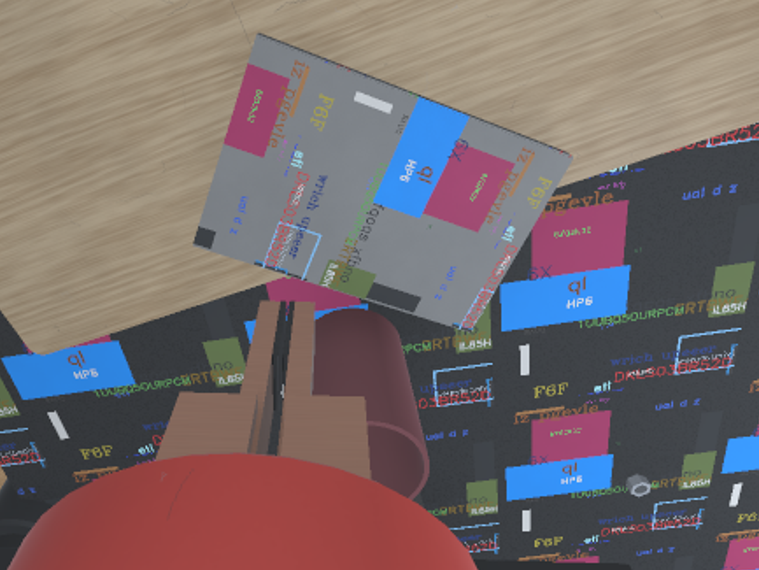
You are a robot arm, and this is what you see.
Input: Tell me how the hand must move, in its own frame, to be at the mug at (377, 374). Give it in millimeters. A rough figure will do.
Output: right: 40 millimeters; down: 134 millimeters; forward: 129 millimeters
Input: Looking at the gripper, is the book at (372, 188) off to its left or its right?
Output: right
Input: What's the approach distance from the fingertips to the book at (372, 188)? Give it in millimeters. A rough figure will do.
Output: about 186 millimeters
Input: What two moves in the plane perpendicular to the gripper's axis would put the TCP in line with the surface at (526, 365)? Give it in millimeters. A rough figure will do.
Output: right: 165 millimeters; down: 190 millimeters
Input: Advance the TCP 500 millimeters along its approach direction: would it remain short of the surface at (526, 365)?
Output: no
